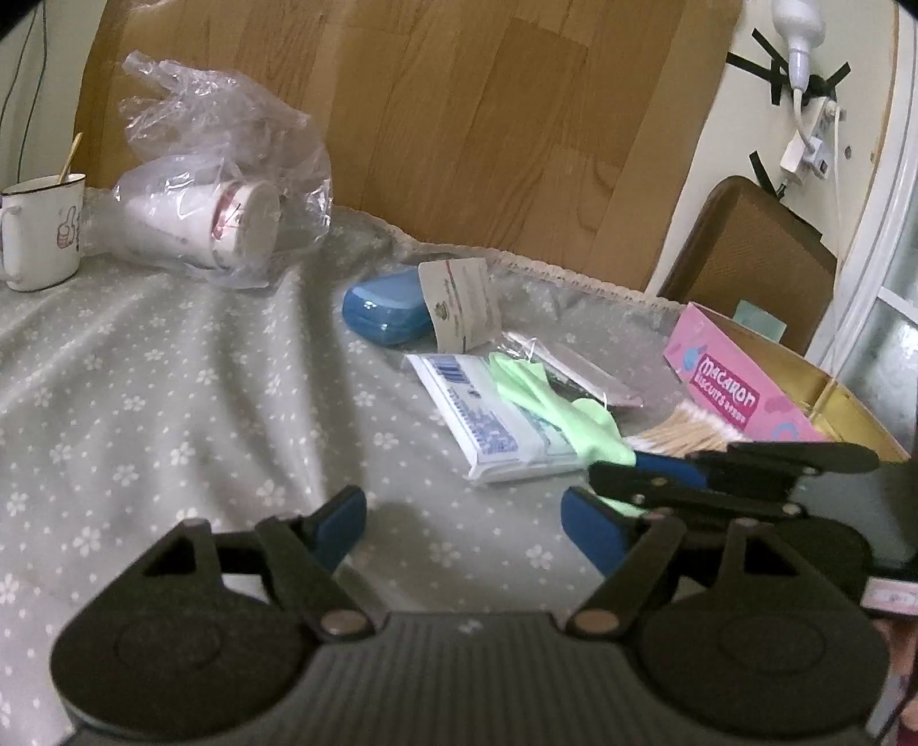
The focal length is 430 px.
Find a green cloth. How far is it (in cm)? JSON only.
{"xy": [588, 426], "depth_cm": 20.9}
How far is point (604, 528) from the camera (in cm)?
11.3
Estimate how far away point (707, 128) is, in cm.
38.2
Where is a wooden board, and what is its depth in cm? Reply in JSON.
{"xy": [533, 128], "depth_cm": 37.3}
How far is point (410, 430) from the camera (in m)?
0.209
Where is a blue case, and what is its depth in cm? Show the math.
Pixel: (384, 309)
Opposite edges: (345, 323), (424, 301)
Size in pixels = √((424 - 345)² + (323 - 301)²) = 82 px
True size ≈ 5.3 cm
Depth = focal length · true size / size in pixels = 430 · 5.3 / 82 = 27.8 cm
